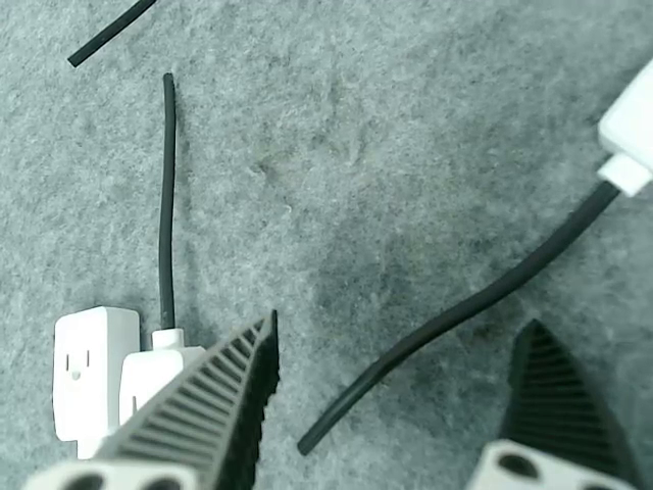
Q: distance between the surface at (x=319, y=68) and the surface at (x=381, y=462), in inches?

5.1 in

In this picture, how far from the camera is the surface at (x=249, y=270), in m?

0.159 m

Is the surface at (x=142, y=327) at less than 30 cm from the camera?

yes

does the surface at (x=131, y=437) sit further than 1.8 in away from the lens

yes

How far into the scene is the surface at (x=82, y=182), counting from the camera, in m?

0.200 m

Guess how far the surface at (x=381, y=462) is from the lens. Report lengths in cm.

13.4 cm

